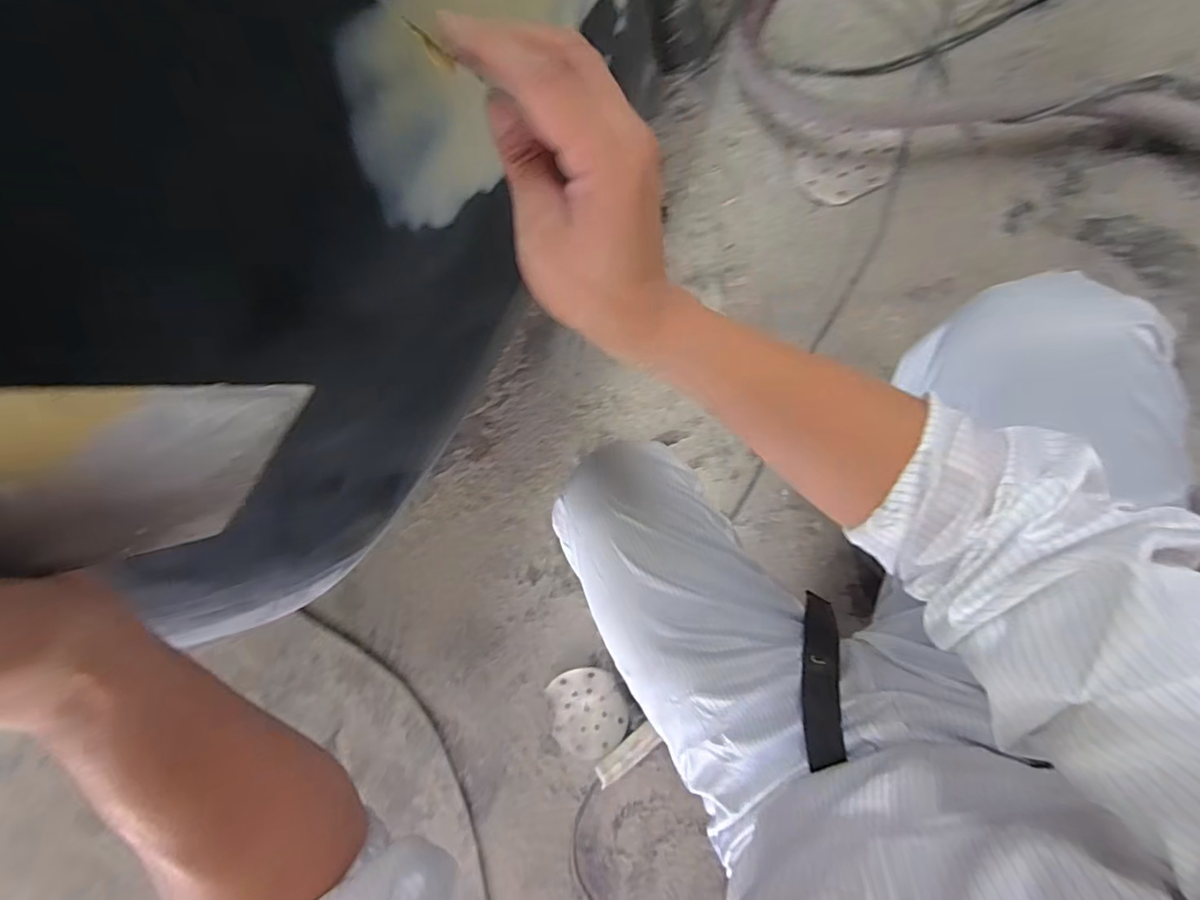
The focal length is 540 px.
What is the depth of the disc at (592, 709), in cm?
85.3
